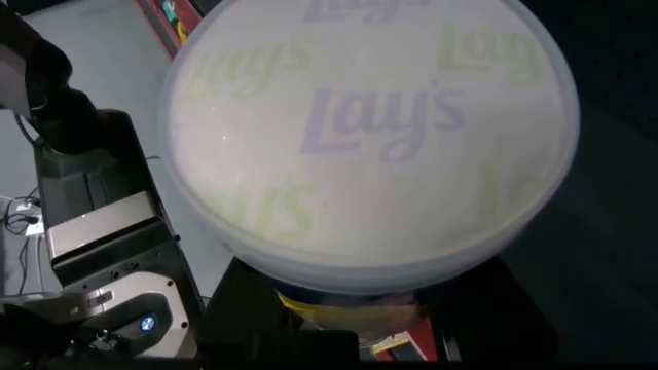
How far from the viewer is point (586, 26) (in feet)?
1.121

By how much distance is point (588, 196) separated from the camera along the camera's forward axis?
0.293 m

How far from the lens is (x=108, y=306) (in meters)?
0.434

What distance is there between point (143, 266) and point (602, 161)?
557 mm

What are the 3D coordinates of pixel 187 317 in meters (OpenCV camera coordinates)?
(-0.171, 0.159, 0.410)

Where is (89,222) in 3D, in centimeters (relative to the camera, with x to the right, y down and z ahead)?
(-34.1, 5.2, 48.1)

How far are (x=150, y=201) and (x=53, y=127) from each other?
0.567ft

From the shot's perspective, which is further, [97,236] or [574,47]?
[97,236]

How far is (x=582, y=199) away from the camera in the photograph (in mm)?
292

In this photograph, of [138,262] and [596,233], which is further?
[138,262]

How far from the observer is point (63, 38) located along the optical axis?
187.1cm

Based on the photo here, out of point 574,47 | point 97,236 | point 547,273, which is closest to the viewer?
point 547,273

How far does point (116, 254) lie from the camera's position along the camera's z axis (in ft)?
1.559

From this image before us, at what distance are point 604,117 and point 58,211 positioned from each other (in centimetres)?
69.3

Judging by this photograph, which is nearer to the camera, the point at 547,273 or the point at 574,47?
the point at 547,273

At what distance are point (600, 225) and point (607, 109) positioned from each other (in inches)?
5.69

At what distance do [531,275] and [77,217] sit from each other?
0.565 metres

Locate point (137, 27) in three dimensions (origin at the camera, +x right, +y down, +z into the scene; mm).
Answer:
(-1052, -878, 1844)

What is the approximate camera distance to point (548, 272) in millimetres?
263

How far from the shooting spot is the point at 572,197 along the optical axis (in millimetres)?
294

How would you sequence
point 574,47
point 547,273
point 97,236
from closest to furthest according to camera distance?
point 547,273
point 574,47
point 97,236

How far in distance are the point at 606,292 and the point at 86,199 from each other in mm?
620

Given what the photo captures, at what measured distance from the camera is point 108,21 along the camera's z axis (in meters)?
1.902
